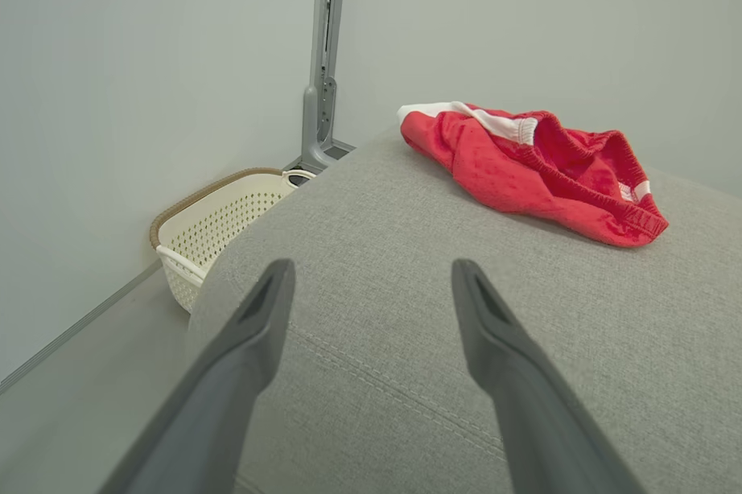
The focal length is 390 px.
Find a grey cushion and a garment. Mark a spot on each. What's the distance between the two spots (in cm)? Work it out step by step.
Grey cushion: at (706, 329), depth ≈ 27.2 cm
Garment: at (542, 170), depth ≈ 34.5 cm
Offset across the image ≈ 15.4 cm
Depth offset = 34.5 − 27.2 = 7.3 cm
Distance = √(offset across the image² + depth offset²) = √(15.4² + 7.3²) = 17.0 cm
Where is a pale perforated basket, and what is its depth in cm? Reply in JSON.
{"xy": [202, 223], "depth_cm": 68.3}
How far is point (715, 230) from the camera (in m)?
0.373
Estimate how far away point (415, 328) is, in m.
0.259
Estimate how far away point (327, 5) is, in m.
0.841
